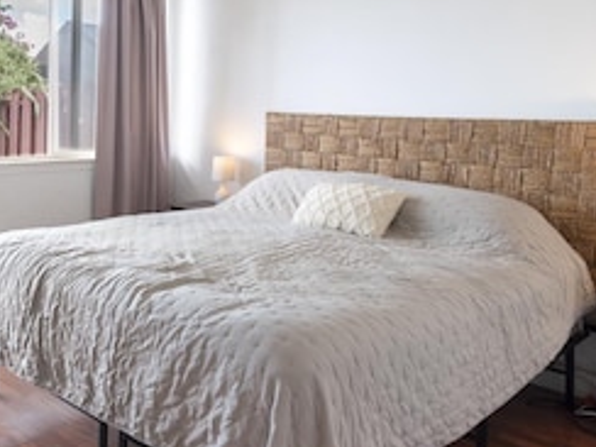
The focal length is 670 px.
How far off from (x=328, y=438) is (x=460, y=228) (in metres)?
1.76

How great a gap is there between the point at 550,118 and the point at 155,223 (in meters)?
1.99

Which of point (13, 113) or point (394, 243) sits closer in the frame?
point (394, 243)

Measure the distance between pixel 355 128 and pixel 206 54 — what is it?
1.36m

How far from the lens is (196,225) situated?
3.33m

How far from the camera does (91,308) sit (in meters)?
2.22

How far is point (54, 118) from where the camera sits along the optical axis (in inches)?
169

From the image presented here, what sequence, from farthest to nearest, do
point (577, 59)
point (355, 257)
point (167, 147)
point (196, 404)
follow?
point (167, 147), point (577, 59), point (355, 257), point (196, 404)

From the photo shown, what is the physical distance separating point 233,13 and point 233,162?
1.07 m

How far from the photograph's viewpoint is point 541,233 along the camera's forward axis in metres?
3.30

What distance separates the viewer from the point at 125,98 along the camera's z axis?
4.46 metres

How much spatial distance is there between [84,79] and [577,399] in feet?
10.8

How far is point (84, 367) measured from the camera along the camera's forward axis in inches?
87.6

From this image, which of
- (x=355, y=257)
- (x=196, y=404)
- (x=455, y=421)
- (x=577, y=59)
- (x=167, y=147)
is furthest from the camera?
(x=167, y=147)

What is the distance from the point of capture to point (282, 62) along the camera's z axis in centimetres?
443

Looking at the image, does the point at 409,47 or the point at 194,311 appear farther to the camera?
the point at 409,47

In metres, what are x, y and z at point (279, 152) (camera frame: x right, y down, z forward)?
(-0.14, -0.47, 4.42)

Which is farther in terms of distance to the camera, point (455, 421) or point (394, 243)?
point (394, 243)

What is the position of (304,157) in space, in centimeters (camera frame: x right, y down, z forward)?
(1, -43, 432)

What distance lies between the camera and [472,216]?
3.33 metres

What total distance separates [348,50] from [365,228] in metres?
1.32

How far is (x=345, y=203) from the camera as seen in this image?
3.47m

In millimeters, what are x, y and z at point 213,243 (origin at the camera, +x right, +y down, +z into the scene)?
(-381, 76, 2944)
